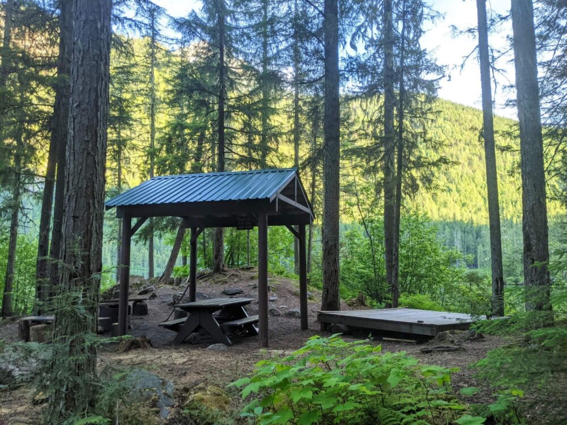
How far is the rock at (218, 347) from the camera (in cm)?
713.3
